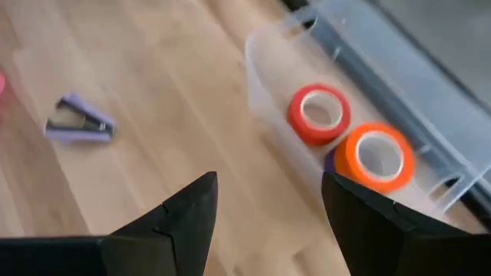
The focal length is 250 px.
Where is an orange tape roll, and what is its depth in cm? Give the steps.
Location: (375, 157)
Endpoints: (343, 140), (413, 173)
Span in pixels = sqrt((413 - 343)^2 + (173 - 140)^2) = 77 px
Real span: about 6.4 cm
Distance from the camera = focal length * real span / span in pixels = 250 * 6.4 / 77 = 20.8 cm
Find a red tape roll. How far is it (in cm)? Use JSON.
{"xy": [319, 113], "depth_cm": 26.6}
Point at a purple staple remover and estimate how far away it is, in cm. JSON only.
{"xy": [97, 124], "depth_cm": 24.2}
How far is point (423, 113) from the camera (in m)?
0.252
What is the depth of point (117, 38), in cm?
29.8
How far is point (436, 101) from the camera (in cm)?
23.0
